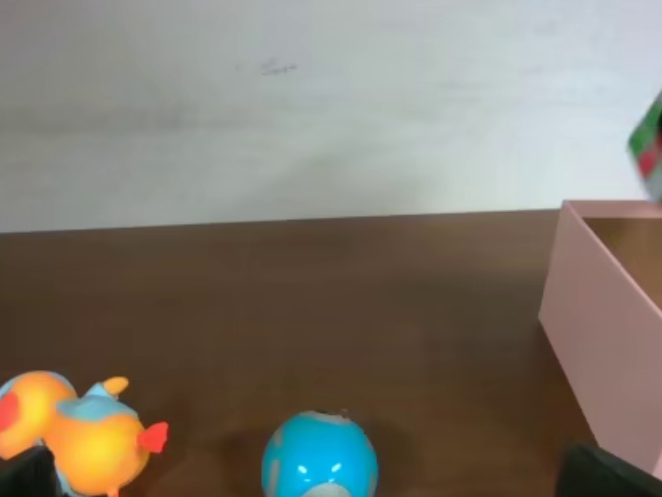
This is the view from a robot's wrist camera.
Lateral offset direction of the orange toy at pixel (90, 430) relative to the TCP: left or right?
Left.
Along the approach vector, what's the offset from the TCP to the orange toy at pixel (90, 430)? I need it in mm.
141 millimeters.
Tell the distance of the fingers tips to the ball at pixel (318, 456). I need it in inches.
6.1 inches.
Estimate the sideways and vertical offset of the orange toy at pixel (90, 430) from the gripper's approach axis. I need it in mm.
118 millimeters to the left; 115 millimeters down.
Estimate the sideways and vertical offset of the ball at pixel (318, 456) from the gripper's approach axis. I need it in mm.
2 millimeters to the right; 106 millimeters down.
